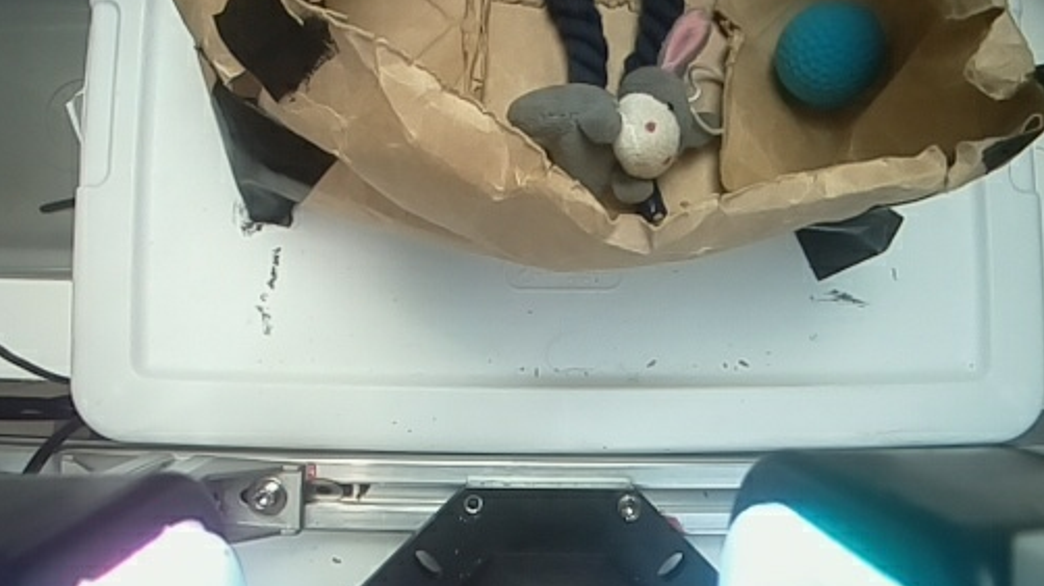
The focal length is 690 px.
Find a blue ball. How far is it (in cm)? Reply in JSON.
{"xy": [830, 52], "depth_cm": 25.3}
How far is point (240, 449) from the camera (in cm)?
27.8
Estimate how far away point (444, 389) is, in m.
0.275
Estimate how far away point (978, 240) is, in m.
0.274
